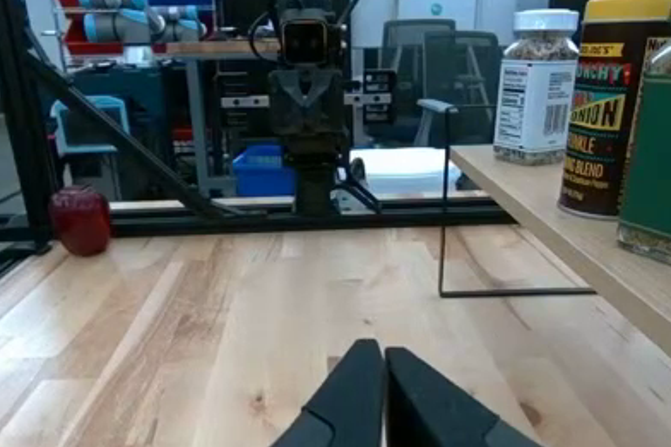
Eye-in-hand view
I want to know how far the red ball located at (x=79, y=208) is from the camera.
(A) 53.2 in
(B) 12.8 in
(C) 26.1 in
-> (C) 26.1 in
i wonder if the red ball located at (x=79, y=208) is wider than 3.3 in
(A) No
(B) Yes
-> (A) No
